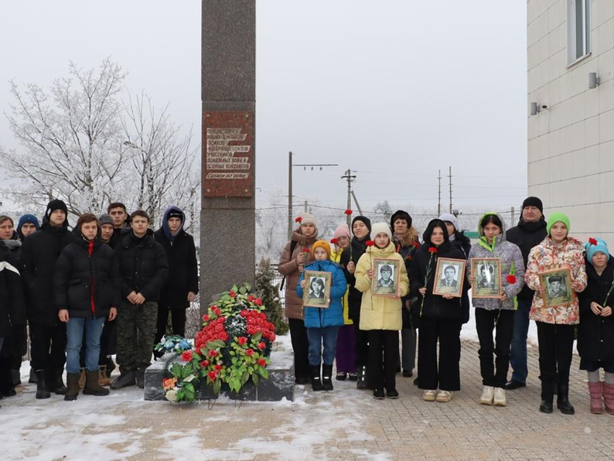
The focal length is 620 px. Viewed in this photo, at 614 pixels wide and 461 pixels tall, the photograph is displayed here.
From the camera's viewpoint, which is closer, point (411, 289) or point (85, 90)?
point (411, 289)

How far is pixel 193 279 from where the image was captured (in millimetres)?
7299

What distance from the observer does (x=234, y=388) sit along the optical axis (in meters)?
6.01

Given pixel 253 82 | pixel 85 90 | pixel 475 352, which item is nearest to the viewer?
pixel 253 82

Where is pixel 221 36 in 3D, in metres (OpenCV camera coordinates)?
(-1.05, -2.38, 7.64)

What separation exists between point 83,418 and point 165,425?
0.81 metres

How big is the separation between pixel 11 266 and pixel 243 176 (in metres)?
2.73

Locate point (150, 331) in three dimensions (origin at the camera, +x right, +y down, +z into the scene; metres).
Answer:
(-1.69, 1.09, 6.79)

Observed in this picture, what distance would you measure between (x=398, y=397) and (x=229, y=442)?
6.99 feet

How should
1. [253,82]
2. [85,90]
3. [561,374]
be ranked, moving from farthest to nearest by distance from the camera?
[85,90]
[253,82]
[561,374]

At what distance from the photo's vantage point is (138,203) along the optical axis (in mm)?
16074

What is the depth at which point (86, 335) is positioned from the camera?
21.0 feet

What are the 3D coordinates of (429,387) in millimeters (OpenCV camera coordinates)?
(1246, 1590, 6333)

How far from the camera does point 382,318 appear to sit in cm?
632

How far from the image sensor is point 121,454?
182 inches

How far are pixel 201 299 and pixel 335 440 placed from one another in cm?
316

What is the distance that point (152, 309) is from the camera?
6.77 meters

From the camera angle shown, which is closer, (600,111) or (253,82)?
(253,82)

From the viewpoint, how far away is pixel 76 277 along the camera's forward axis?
6.26m

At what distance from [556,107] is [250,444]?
10663 millimetres

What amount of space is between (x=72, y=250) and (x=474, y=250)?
404cm

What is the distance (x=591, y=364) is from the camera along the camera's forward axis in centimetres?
566

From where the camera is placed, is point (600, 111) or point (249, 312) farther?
point (600, 111)
